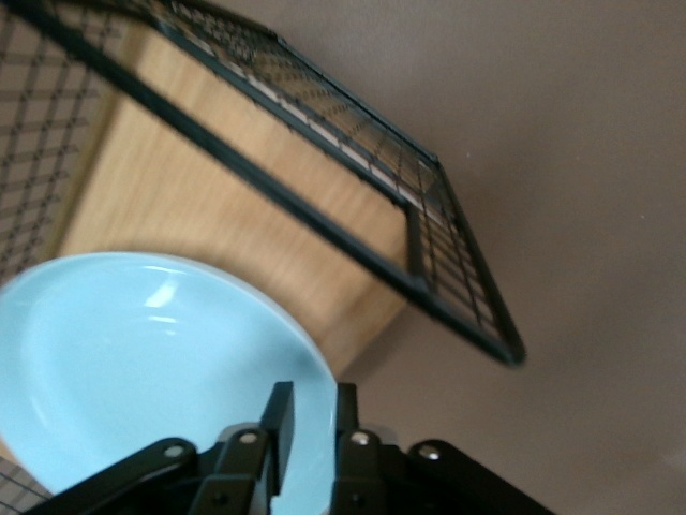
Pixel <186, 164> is 160 millimetres above the table.
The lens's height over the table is 325 millimetres.
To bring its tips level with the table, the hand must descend 202 millimetres.
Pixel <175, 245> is 162 millimetres above the table.
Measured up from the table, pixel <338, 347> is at 162 millimetres.
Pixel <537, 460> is 0 millimetres above the table.
